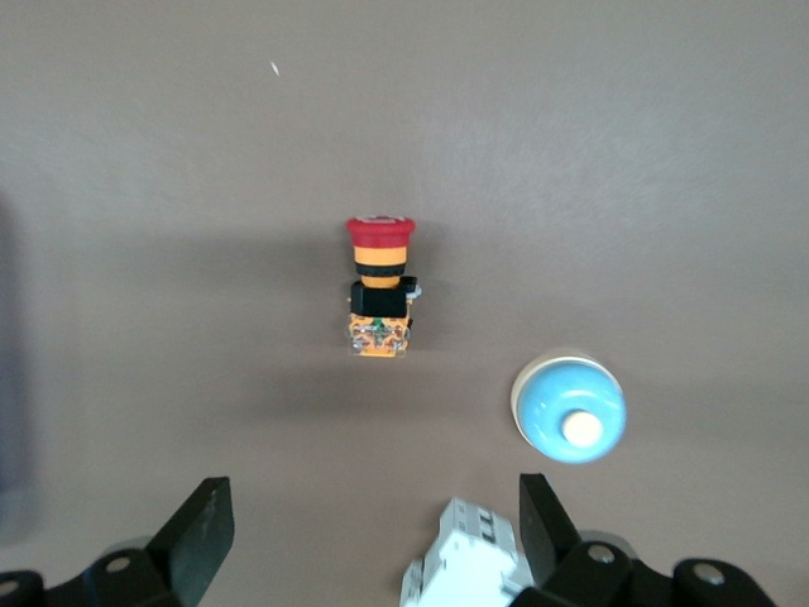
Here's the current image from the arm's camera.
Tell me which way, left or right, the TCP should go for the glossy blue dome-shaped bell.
Right

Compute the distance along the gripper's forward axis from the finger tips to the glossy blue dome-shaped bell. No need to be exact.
Roughly 0.10 metres

